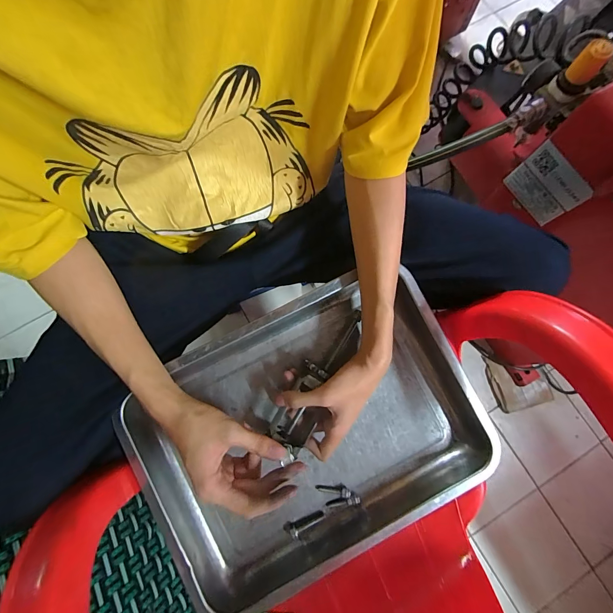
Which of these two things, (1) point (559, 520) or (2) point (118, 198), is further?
(1) point (559, 520)

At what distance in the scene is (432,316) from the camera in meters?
0.39

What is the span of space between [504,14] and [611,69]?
108.5 centimetres

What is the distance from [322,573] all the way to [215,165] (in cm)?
48.3

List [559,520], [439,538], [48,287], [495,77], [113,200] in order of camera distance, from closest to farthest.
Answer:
[48,287] < [113,200] < [439,538] < [495,77] < [559,520]

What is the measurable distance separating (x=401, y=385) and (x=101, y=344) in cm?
35.6

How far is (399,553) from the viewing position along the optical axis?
415 millimetres

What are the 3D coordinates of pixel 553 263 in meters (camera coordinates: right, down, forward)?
(0.273, -0.048, 0.351)

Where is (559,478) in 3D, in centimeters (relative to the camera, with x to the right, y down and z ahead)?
(63.0, 42.8, 79.1)

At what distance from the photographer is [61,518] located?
275 mm

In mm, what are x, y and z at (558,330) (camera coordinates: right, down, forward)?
(224, 22, 282)

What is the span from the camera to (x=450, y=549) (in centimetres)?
39.7

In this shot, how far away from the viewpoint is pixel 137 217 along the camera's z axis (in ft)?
1.29

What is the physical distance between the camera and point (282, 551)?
391 millimetres

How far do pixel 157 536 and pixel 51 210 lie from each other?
606mm

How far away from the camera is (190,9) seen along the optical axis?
0.19m

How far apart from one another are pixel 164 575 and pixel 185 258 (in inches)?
22.89

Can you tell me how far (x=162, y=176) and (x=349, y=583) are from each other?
21.75 inches

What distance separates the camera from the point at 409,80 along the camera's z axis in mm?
268

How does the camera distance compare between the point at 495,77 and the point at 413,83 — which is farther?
the point at 495,77

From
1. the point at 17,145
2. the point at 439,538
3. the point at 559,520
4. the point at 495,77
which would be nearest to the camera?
the point at 17,145

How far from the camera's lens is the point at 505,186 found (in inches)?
21.54

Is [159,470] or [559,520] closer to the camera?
[159,470]
